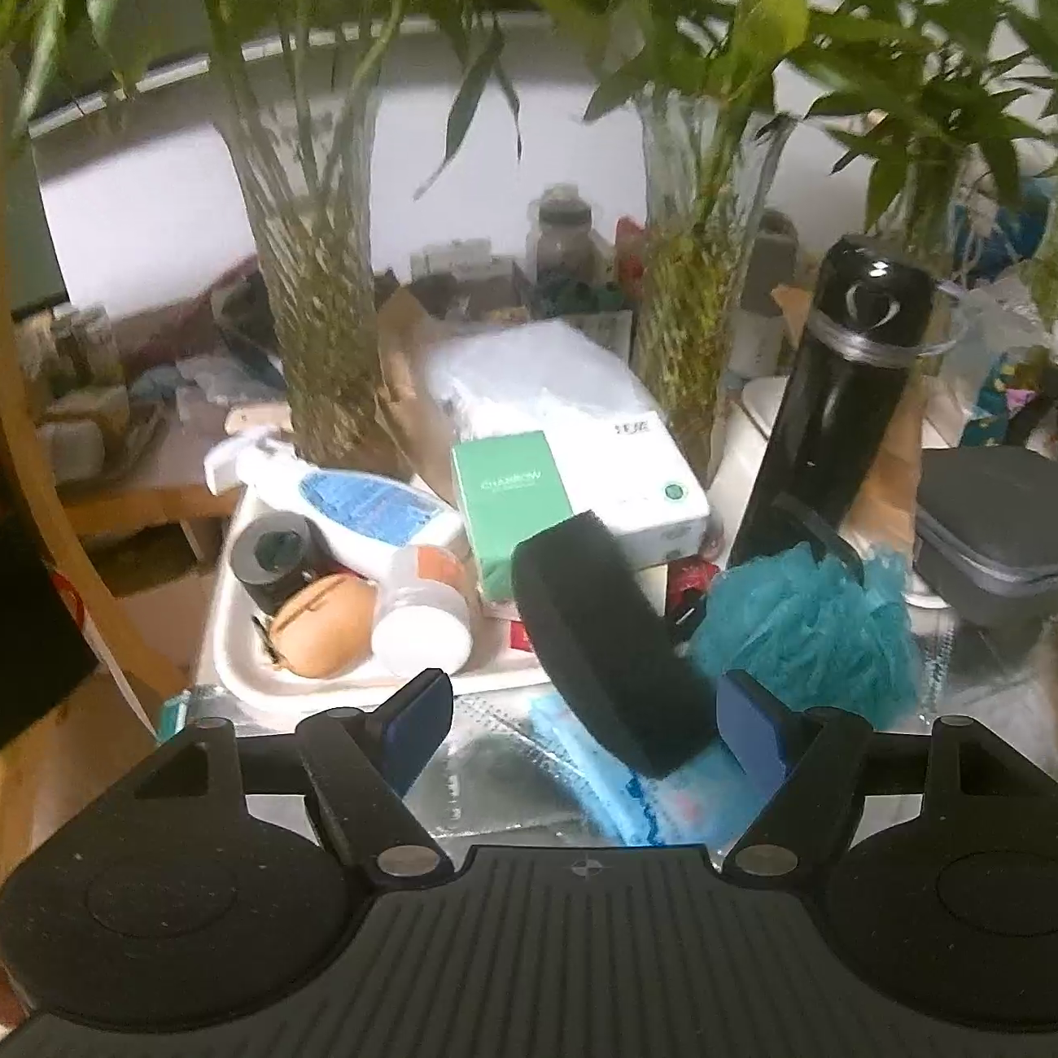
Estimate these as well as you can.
**Give an estimate of the overall length of the black sponge block. Give it in mm. Roughly is fine.**
Approximately 126 millimetres.

**How far away from the viewer does the black sponge block sit in mm? Roughly is fine.**
Approximately 265 millimetres.

